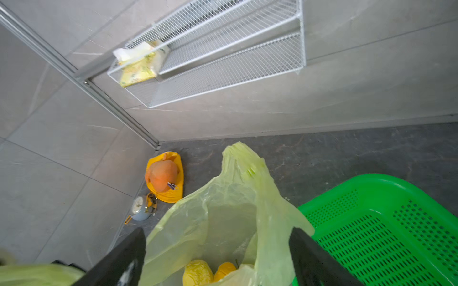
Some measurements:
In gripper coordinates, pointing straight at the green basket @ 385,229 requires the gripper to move down.
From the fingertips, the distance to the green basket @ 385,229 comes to 427 millimeters.
